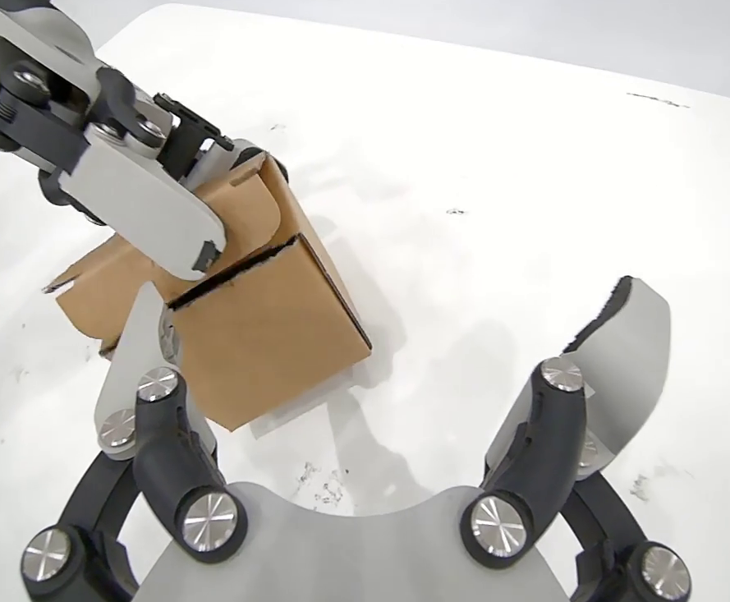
is the carton at (278, 317) closer than 0.37m to the camera
Reply YES or NO.
YES
For this image, determine the depth of the surface at (434, 141). A rough figure will do. Tell me briefly.
Roughly 0.26m from the viewpoint.
Does the surface at (296, 77) appear deeper in the image than the surface at (339, 460)? Reply YES or NO.
YES
Would you say the surface at (495, 169) lies more than 0.2m from where the camera is? Reply YES or NO.
YES
Measure the carton at (278, 317) to the surface at (339, 460), straight line. A rough figure will do. Answer in a sentence.
It's about 0.09m.
How far into the scene is the surface at (493, 102), counting from the camera? A rough figure will do. Tell me briefly.
Approximately 0.26m.
How far off is the surface at (261, 456) from whoever took this picture? A rough figure will do. Tell me briefly.
About 0.21m.
